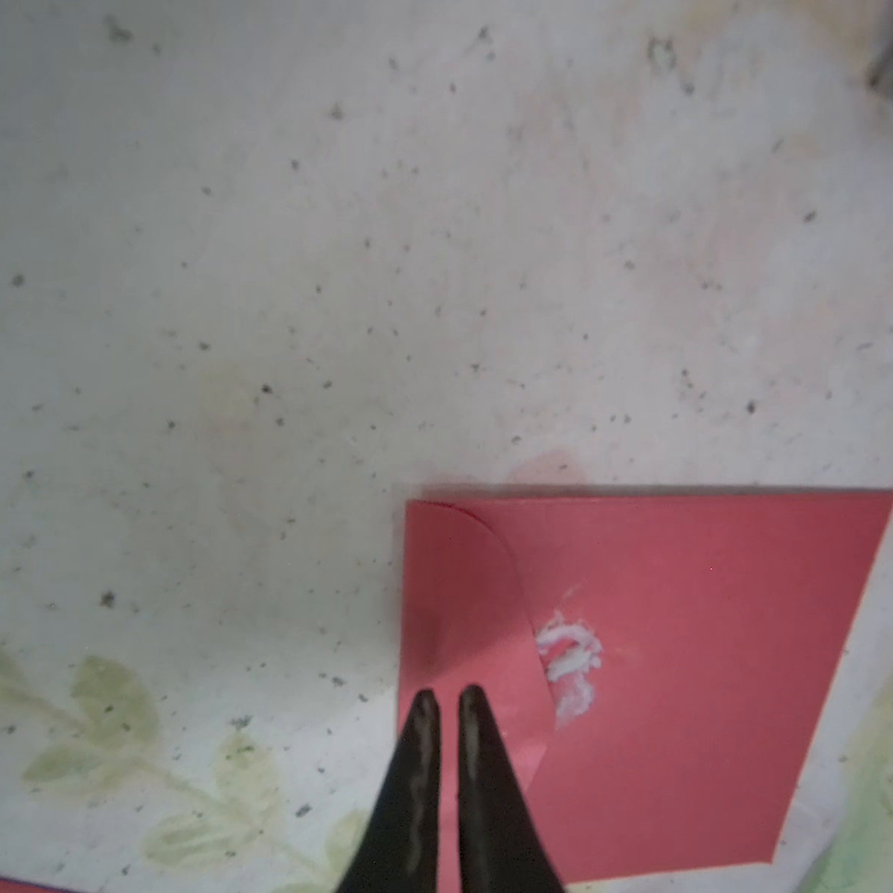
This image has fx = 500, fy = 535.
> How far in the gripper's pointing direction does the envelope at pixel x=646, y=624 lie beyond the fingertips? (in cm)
2.1 centimetres
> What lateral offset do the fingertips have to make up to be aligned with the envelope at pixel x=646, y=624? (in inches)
Right: 1.7 inches
